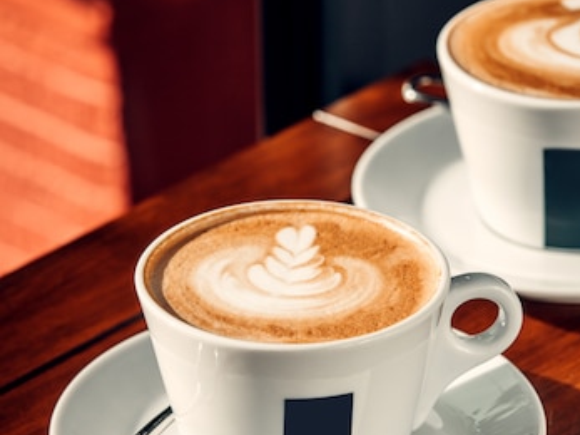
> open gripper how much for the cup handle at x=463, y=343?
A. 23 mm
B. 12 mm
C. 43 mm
A
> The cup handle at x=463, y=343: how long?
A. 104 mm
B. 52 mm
B
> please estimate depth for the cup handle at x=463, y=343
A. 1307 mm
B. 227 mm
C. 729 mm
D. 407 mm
C
